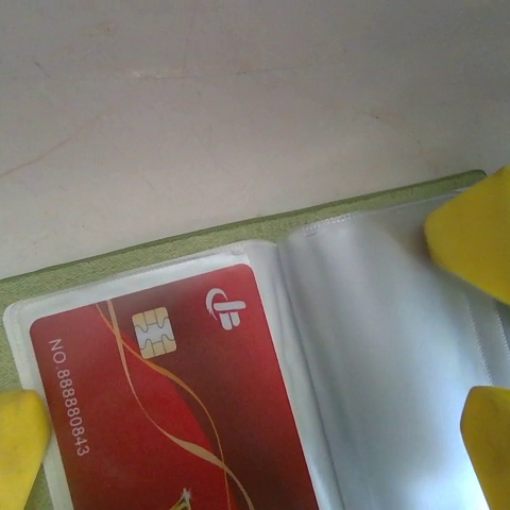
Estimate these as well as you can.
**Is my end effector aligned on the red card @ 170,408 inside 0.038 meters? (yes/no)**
Yes

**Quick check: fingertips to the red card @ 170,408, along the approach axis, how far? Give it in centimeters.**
About 0.5 centimeters along the axis.

